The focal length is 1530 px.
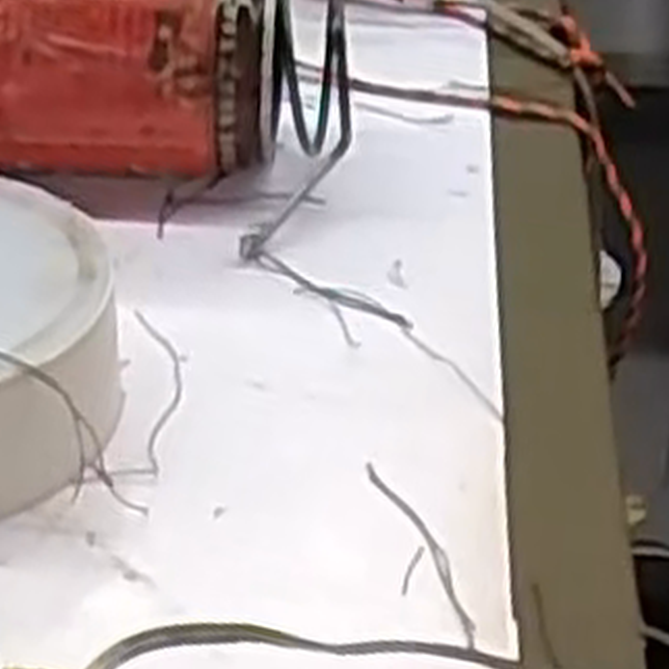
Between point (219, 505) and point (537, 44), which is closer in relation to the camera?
point (219, 505)

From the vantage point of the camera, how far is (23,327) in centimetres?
33.3

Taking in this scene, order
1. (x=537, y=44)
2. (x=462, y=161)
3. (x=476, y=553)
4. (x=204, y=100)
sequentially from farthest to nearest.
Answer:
1. (x=537, y=44)
2. (x=462, y=161)
3. (x=204, y=100)
4. (x=476, y=553)

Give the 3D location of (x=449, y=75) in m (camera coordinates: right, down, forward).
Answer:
(0.038, -0.087, 0.519)

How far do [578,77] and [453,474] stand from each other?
8.76 inches

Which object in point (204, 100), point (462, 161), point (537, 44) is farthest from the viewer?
point (537, 44)

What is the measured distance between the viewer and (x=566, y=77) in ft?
1.719

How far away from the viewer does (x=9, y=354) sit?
324 millimetres

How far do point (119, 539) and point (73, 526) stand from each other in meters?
0.011

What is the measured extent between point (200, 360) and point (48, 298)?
0.184 feet

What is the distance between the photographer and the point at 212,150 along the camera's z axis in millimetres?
437

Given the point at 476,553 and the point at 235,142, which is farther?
the point at 235,142

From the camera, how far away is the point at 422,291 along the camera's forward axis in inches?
16.28

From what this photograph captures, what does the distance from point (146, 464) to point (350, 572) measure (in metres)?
0.056

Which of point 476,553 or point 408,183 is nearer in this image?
point 476,553

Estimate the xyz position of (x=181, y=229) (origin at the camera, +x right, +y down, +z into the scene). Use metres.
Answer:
(-0.044, -0.030, 0.439)

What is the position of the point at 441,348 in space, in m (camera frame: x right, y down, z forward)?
(0.027, 0.003, 0.395)

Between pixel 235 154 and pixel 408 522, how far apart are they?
14.4 cm

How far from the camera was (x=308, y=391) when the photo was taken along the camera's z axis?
37.8 cm

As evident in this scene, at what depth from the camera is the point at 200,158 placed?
17.30 inches

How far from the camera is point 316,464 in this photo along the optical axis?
358 mm

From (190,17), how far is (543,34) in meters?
0.167

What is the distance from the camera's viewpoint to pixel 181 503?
34.3cm
